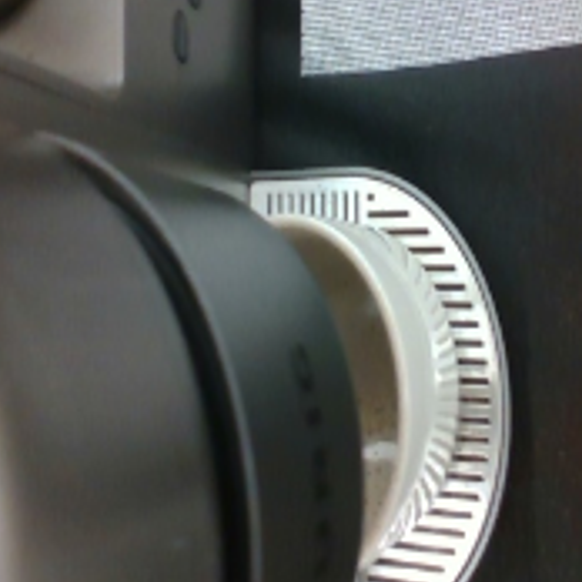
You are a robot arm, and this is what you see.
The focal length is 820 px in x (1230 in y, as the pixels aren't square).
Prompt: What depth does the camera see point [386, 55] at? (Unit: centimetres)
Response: approx. 40.9 centimetres

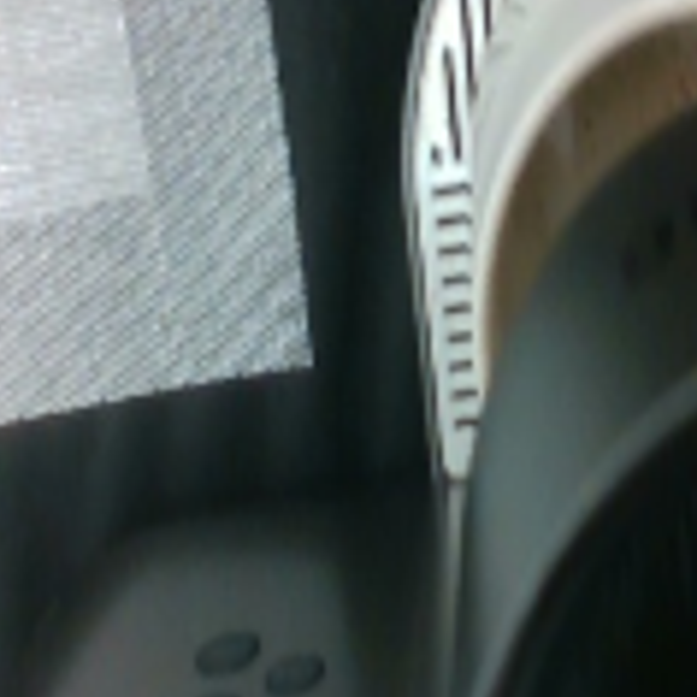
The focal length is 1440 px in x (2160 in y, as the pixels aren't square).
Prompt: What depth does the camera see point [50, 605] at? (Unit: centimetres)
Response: approx. 46.3 centimetres

